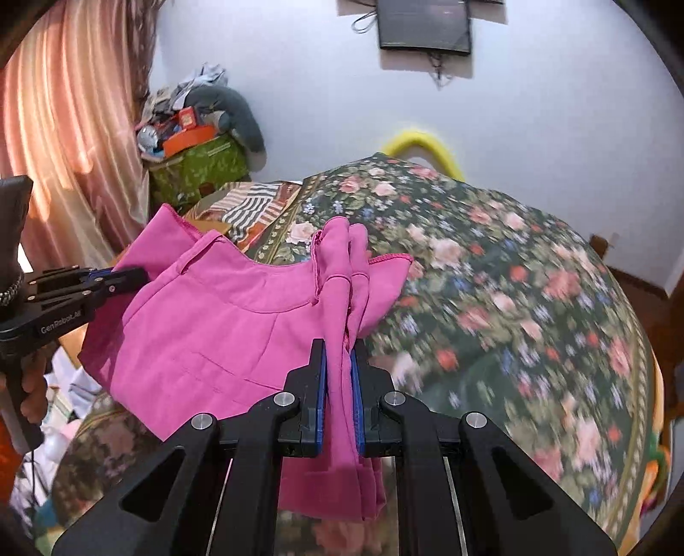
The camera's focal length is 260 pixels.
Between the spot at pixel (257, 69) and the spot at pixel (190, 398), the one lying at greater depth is the spot at pixel (257, 69).
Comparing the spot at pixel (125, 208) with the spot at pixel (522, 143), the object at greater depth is the spot at pixel (125, 208).
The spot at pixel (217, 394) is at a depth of 12.8 cm.
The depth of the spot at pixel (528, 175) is 92.8 cm.
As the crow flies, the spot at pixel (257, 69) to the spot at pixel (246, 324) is 151.4 cm.
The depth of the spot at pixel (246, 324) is 16.1 cm.
